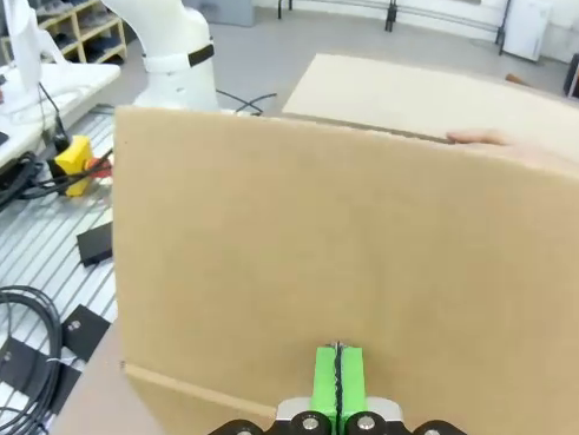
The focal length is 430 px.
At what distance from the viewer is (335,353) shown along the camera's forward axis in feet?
0.440

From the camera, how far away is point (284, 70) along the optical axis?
9.113ft

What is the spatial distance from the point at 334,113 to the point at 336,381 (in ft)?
0.878

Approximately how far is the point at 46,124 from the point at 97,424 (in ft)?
2.360

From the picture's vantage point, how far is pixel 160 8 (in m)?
0.538

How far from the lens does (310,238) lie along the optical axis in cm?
13.4

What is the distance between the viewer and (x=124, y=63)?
3033mm

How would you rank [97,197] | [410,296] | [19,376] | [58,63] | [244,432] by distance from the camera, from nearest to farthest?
[244,432] < [410,296] < [19,376] < [97,197] < [58,63]

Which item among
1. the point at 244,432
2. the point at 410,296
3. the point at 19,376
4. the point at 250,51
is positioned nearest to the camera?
the point at 244,432

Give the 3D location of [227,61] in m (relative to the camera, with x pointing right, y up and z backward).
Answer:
(-0.452, 1.112, -2.911)

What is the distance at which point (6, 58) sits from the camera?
2.341 metres

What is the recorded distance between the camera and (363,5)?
3660mm

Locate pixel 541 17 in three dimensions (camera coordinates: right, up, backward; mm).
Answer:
(2125, 1790, -2968)

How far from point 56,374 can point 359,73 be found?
463 millimetres

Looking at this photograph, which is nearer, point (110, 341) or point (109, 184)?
point (110, 341)

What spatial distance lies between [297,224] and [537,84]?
11.427ft

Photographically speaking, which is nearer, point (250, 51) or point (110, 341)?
point (110, 341)

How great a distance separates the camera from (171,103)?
0.668 meters

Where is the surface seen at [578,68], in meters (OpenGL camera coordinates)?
(2.174, 1.196, -2.621)

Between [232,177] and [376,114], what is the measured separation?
24.3 cm

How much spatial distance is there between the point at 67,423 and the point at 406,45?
11.590ft

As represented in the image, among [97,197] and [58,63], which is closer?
[97,197]

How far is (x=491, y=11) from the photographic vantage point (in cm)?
332.9
